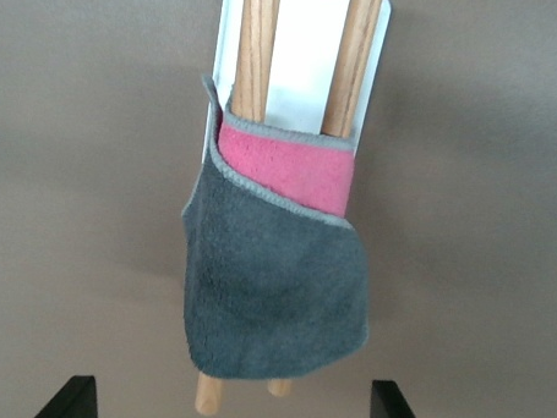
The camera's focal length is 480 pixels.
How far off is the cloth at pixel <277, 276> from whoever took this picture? 23.4 centimeters.
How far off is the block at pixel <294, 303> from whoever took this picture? No block in view, so I can't say.
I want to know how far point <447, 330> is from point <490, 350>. 4.1 centimeters.
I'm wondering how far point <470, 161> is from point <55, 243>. 31.8 centimeters.
